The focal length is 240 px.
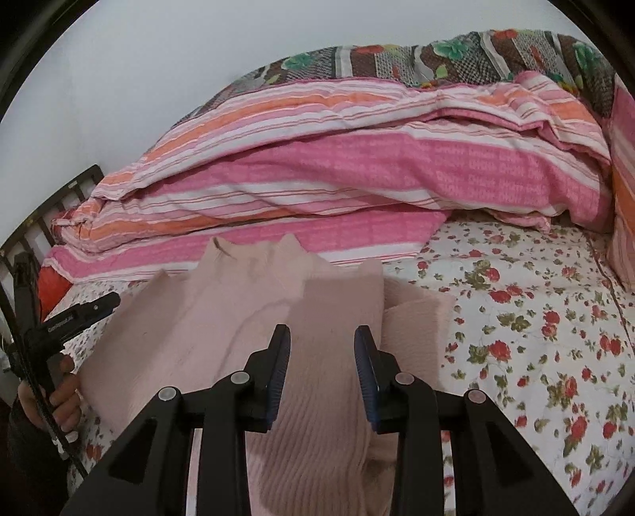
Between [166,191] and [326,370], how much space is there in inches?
15.43

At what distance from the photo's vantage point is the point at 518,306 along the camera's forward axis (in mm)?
173

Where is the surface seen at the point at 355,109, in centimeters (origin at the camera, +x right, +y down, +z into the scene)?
(4.0, -19.2, 24.5)

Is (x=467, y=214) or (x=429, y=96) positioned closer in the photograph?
(x=429, y=96)

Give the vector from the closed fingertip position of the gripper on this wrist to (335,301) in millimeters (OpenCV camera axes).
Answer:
(10, -10, 82)

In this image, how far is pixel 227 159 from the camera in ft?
0.985

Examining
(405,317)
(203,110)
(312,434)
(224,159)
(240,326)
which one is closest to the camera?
(312,434)

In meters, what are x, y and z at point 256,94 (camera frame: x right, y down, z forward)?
(-0.105, -0.282, 0.308)

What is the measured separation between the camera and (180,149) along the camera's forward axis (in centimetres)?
31.3

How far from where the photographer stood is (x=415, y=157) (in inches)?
9.28

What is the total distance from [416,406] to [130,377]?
0.879 ft

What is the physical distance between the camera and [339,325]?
18.6cm

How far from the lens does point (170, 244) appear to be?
413mm

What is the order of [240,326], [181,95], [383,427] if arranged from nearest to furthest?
[383,427] → [240,326] → [181,95]

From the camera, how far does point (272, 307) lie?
0.744 ft

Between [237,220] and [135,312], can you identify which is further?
[237,220]

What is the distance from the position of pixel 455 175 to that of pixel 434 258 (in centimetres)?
10.0

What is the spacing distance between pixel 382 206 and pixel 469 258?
0.130 metres

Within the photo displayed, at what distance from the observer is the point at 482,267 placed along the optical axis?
0.222m

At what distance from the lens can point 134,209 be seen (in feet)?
1.274

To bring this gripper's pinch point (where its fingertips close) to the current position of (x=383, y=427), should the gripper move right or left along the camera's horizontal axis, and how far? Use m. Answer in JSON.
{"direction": "right", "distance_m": 0.019}

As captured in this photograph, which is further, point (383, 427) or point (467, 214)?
point (467, 214)

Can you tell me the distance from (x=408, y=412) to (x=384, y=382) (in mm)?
17

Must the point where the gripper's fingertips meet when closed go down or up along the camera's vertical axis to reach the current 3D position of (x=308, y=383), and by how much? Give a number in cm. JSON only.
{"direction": "down", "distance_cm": 3.9}

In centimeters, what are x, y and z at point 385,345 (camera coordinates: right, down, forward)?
(4.5, 5.4, 16.6)

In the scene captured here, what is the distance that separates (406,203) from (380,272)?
0.424 feet

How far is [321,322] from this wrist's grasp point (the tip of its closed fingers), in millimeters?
66
